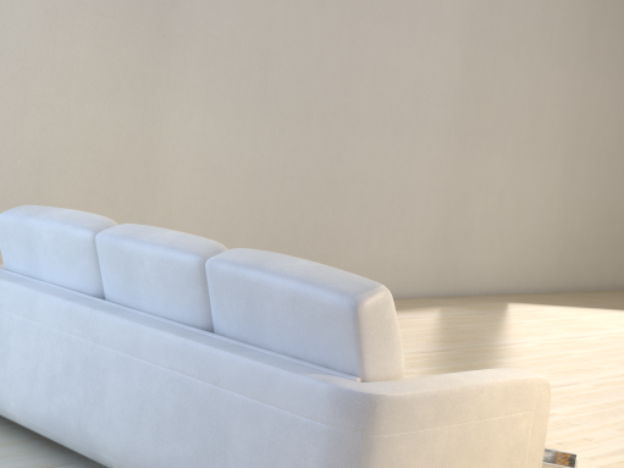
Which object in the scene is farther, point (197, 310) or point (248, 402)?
point (197, 310)

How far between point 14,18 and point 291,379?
12.9 ft

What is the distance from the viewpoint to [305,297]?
306 centimetres

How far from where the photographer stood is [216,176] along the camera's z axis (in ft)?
24.6

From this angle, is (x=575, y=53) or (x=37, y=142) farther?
(x=575, y=53)

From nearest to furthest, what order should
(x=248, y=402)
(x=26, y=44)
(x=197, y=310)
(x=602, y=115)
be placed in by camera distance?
1. (x=248, y=402)
2. (x=197, y=310)
3. (x=26, y=44)
4. (x=602, y=115)

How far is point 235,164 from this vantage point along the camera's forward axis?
760 centimetres

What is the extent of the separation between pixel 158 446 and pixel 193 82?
166 inches

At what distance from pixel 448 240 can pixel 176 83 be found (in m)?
3.45

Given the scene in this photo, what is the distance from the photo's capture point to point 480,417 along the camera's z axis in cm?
318

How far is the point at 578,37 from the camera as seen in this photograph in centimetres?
1076

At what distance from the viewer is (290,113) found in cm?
794

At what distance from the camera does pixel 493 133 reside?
32.6 feet

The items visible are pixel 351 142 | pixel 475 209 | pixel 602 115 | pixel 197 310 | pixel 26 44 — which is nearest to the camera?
pixel 197 310

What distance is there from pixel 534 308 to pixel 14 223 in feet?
21.0

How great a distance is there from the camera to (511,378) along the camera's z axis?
330 centimetres

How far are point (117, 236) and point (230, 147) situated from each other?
3.94 meters

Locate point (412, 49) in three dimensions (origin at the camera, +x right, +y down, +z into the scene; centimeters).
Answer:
(81, -150, 889)

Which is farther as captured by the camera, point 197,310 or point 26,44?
point 26,44

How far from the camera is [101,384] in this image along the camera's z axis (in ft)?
11.7

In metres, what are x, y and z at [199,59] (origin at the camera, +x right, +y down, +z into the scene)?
(-0.75, -1.17, 7.23)

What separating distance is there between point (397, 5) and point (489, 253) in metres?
2.67

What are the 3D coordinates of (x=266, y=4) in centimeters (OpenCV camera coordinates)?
(-32, -161, 761)
